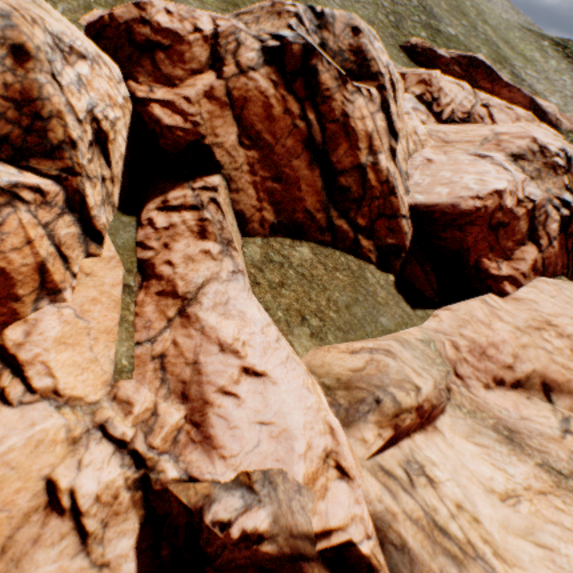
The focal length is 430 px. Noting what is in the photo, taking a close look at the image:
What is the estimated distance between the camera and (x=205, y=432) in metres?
11.4

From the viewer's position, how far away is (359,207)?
19.8m

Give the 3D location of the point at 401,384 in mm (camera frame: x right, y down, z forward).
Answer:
(3583, 3041, 14176)

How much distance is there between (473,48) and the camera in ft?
157

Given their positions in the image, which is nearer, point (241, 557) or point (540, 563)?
point (241, 557)

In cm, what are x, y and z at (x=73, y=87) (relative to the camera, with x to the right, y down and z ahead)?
(-647, -606, 1202)

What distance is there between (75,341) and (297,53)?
14.5 metres

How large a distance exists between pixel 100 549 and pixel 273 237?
12.3 metres

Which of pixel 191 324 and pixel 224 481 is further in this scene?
pixel 191 324

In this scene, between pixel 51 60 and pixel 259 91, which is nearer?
pixel 51 60

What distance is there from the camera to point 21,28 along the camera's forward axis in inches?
413

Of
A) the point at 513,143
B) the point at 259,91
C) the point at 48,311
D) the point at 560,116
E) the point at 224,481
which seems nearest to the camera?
the point at 224,481

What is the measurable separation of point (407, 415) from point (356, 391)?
172 centimetres

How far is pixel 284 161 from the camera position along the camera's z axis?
59.2 ft

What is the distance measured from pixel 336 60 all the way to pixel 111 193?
12.9 meters

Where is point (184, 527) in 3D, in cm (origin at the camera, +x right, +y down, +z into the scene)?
(-244, 559, 1033)

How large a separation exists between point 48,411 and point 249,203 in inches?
417

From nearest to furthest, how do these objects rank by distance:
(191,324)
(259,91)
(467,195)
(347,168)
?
(191,324) → (259,91) → (347,168) → (467,195)

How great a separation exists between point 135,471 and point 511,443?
1311 centimetres

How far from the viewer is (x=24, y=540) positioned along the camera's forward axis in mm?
9127

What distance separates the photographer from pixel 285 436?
1172cm

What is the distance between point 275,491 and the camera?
10477mm

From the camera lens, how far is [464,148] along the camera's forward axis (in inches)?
1040
